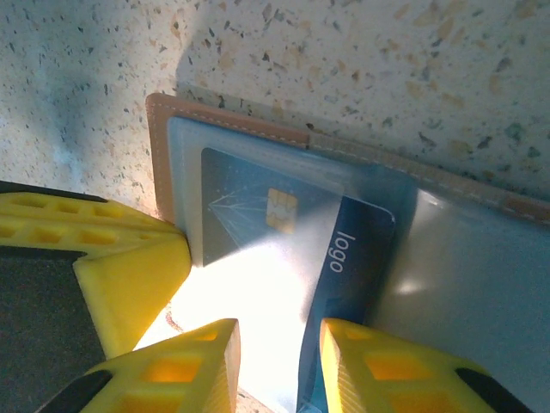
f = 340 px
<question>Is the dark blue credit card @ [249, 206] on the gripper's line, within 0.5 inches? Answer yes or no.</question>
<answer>No</answer>
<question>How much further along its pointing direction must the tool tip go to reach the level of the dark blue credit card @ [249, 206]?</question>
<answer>I'd say 1.8 centimeters.</answer>
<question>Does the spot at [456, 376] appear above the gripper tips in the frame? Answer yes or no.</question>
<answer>No.</answer>
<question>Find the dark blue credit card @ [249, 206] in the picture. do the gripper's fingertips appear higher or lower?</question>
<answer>In the picture, the gripper's fingertips appear lower than the dark blue credit card @ [249, 206].</answer>
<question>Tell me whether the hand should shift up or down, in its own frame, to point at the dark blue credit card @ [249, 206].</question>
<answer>Go up.</answer>
